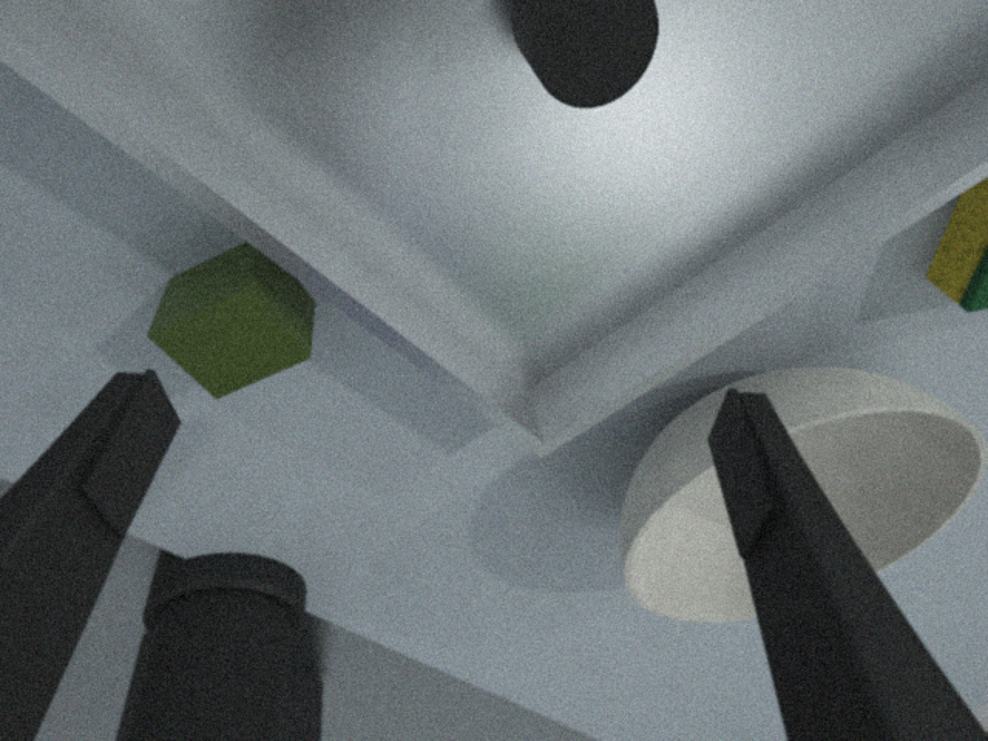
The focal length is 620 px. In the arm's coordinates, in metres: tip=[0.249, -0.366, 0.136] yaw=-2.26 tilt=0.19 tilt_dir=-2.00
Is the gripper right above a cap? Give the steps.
Cap: pixel (587, 47)
Going straight down, the gripper lands at: (404, 134)
Offset right in the image ≈ 0.050 m
Offset up in the image ≈ 0.034 m
Image right, in the arm's axes = (cos(yaw), sin(yaw)) = (cos(-2.26), sin(-2.26)) = (-0.636, -0.772)
Image up, in the arm's axes = (-sin(yaw), cos(yaw)) = (0.772, -0.636)
Move = offset right * image right + offset up * image up = 0.050 * (-0.636, -0.772) + 0.034 * (0.772, -0.636) = (-0.006, -0.060) m
Target = tip + move = (0.249, -0.366) + (-0.006, -0.060) = (0.243, -0.426) m
Length of the move = sqrt((-0.006)^2 + (-0.060)^2) = 0.060 m
Lined up (within 0.02 m)? 0.060 >= 0.02, so no
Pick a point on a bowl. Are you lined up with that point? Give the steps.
Bowl: pixel (852, 460)
Going straight down, the gripper lands at: (404, 134)
Offset right in the image ≈ 0.239 m
Offset up in the image ≈ -0.193 m
Image right, in the arm's axes = (cos(yaw), sin(yaw)) = (cos(-2.26), sin(-2.26)) = (-0.636, -0.772)
Image up, in the arm's axes = (-sin(yaw), cos(yaw)) = (0.772, -0.636)
Move = offset right * image right + offset up * image up = 0.239 * (-0.636, -0.772) + (-0.193) * (0.772, -0.636) = (-0.301, -0.062) m
Target = tip + move = (0.249, -0.366) + (-0.301, -0.062) = (-0.052, -0.428) m
Length of the move = sqrt((-0.301)^2 + (-0.062)^2) = 0.307 m
Lined up (within 0.02 m)? 0.307 >= 0.02, so no
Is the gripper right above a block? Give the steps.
Block: pixel (235, 320)
Going straight down, the gripper lands at: (404, 134)
Offset right in the image ≈ -0.062 m
Offset up in the image ≈ -0.049 m
Image right, in the arm's axes = (cos(yaw), sin(yaw)) = (cos(-2.26), sin(-2.26)) = (-0.636, -0.772)
Image up, in the arm's axes = (-sin(yaw), cos(yaw)) = (0.772, -0.636)
Move = offset right * image right + offset up * image up = -0.062 * (-0.636, -0.772) + (-0.049) * (0.772, -0.636) = (0.002, 0.079) m
Target = tip + move = (0.249, -0.366) + (0.002, 0.079) = (0.251, -0.287) m
Length of the move = sqrt(0.002^2 + 0.079^2) = 0.079 m
Lined up (within 0.02 m)? 0.079 >= 0.02, so no
